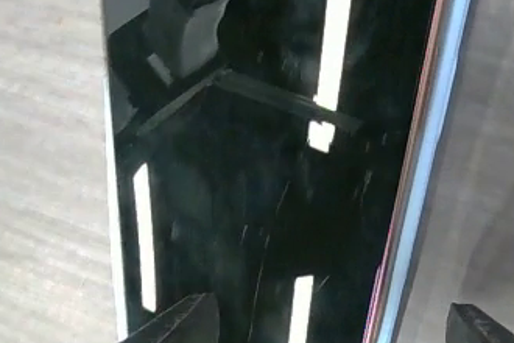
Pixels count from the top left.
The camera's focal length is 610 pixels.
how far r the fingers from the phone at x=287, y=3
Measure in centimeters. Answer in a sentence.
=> It's 7.2 centimetres.
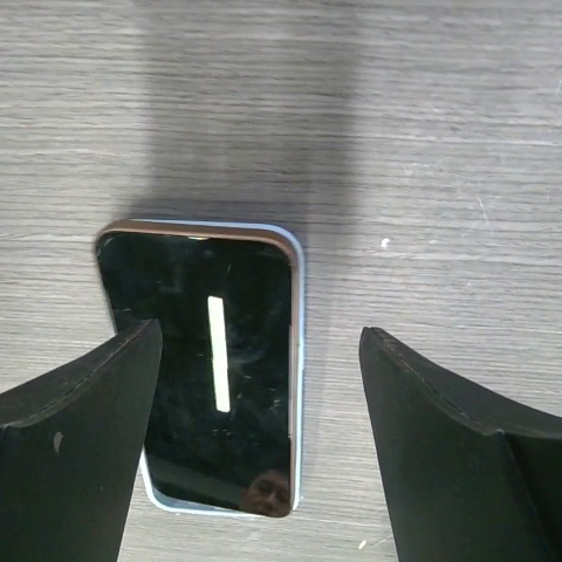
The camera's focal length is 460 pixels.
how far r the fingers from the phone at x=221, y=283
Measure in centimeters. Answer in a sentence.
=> It's 3.2 centimetres.
